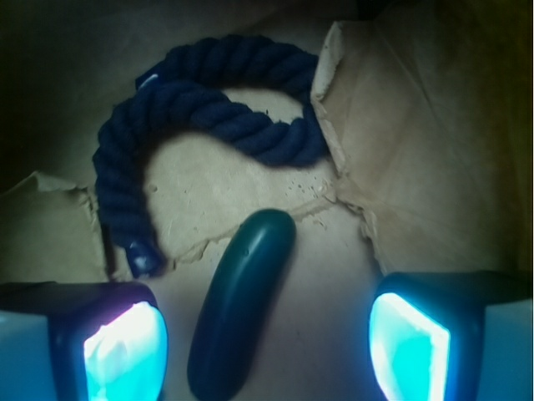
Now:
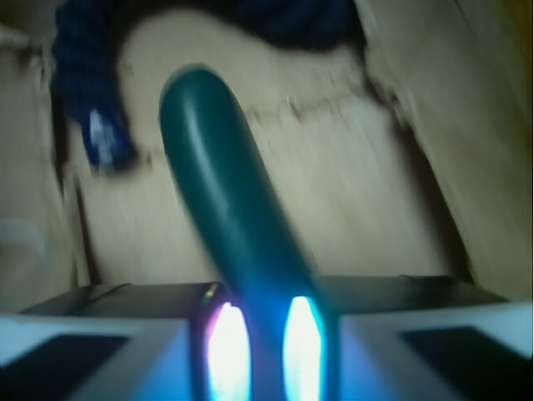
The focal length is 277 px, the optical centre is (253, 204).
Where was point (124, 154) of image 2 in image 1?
[156, 266]
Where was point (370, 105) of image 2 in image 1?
[344, 214]
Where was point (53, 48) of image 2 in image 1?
[96, 190]
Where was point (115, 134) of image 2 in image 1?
[149, 254]
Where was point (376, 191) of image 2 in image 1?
[348, 286]
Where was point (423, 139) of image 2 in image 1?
[387, 244]
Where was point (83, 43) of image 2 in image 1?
[119, 186]
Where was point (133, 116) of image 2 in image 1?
[161, 229]
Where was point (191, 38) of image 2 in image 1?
[201, 160]
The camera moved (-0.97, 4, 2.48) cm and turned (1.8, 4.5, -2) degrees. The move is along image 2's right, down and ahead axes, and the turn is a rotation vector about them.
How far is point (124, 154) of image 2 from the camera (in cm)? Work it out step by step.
Match in image 1: (156, 266)
Lens distortion: small
Without the rotation = (156, 266) rotated by (-1.8, -4.5, 2) degrees = (128, 273)
Shift in y = 273 − 154 = 119 px
Pixels from centre = 273 − 204 = 69 px
Depth = (focal length × move down − pixels from centre × move ahead) / shift = (277 × 4 − 69 × 2.48) / 119 = (1108 − 171.12) / 119 = 936.88 / 119 = 7.9 cm
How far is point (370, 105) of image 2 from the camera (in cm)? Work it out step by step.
Match in image 1: (344, 214)
Lens distortion: small
Without the rotation = (344, 214) rotated by (-1.8, -4.5, 2) degrees = (320, 225)
Shift in y = 225 − 105 = 120 px
Pixels from centre = 225 − 204 = 21 px
Depth = (focal length × move down − pixels from centre × move ahead) / shift = (277 × 4 − 21 × 2.48) / 120 = (1108 − 52.08) / 120 = 1055.92 / 120 = 8.8 cm
